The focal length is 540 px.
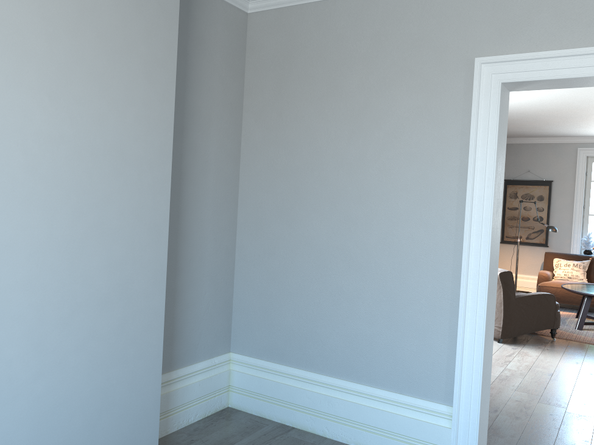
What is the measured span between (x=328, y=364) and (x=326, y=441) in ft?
1.43

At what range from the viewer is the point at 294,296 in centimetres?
343

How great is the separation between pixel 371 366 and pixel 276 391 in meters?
0.68

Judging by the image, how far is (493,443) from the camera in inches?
130

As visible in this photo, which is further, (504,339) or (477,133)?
(504,339)

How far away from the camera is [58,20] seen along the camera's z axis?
2.15m

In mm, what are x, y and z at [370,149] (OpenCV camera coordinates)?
(427, -427, 3152)

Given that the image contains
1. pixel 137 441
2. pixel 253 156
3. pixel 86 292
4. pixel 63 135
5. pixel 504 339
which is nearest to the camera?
pixel 63 135

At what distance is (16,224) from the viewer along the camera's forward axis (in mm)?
2060

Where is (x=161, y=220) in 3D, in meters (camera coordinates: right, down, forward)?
(-0.68, -0.01, 2.70)

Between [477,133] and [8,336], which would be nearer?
[8,336]

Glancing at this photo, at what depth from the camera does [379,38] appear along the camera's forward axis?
10.2 feet

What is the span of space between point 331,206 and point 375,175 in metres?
0.34

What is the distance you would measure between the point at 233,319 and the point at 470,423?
64.3 inches

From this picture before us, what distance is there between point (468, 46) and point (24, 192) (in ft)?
7.41

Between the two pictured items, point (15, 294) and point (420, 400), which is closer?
point (15, 294)

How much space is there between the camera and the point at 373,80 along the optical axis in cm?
314

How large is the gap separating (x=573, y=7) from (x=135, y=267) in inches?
96.2

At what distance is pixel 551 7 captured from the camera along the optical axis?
2642 millimetres

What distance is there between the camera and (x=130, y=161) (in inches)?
98.7

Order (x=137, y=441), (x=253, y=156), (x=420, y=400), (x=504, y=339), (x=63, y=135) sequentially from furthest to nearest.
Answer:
1. (x=504, y=339)
2. (x=253, y=156)
3. (x=420, y=400)
4. (x=137, y=441)
5. (x=63, y=135)

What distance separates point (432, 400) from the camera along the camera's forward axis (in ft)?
9.71

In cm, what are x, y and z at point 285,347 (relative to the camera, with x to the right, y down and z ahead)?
(-7, 80, 346)
